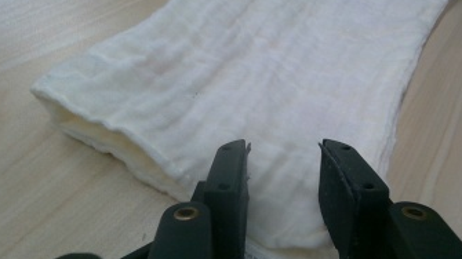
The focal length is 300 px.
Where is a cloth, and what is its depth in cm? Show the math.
Pixel: (268, 62)
Edge pixels: (112, 37), (393, 135)
Size in pixels = √((393 - 112)² + (135 - 37)²) = 298 px
True size ≈ 13.7 cm
Distance from the camera = focal length · true size / size in pixels = 300 · 13.7 / 298 = 13.8 cm
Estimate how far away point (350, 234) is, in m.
0.07
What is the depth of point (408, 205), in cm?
7.1
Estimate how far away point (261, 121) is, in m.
0.13
